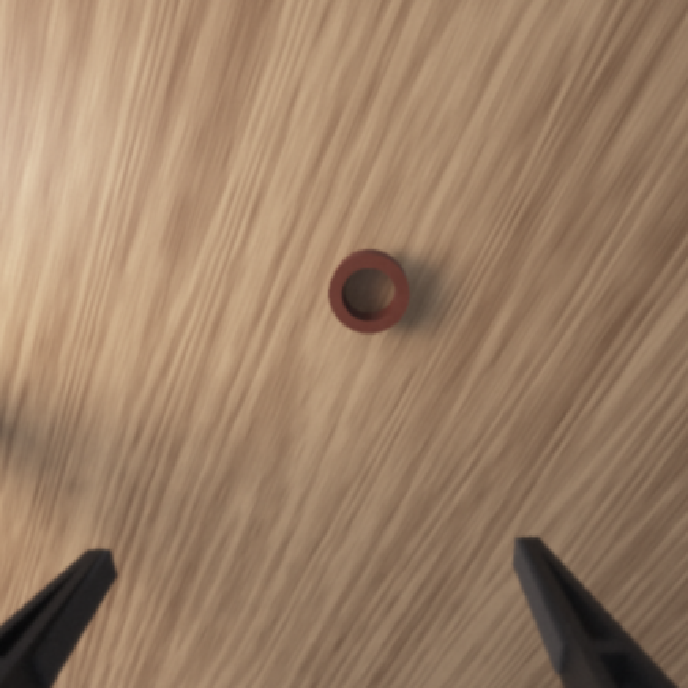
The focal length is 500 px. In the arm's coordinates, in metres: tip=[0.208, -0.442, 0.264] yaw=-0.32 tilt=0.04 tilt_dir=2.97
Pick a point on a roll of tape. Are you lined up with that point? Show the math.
Roll of tape: pixel (368, 317)
Where the gripper would land: (360, 282)
Offset right in the image ~ 0.004 m
Offset up in the image ~ -0.020 m
Image right, in the arm's axes = (cos(yaw), sin(yaw)) = (cos(-0.32), sin(-0.32)) = (0.949, -0.315)
Image up, in the arm's axes = (-sin(yaw), cos(yaw)) = (0.315, 0.949)
Move = offset right * image right + offset up * image up = 0.004 * (0.949, -0.315) + (-0.020) * (0.315, 0.949) = (-0.003, -0.020) m
Target = tip + move = (0.208, -0.442) + (-0.003, -0.020) = (0.205, -0.462) m
Distance to move = sqrt((-0.003)**2 + (-0.020)**2) = 0.02022 m
Lined up (within 0.02 m)? 0.02022 >= 0.02, so no
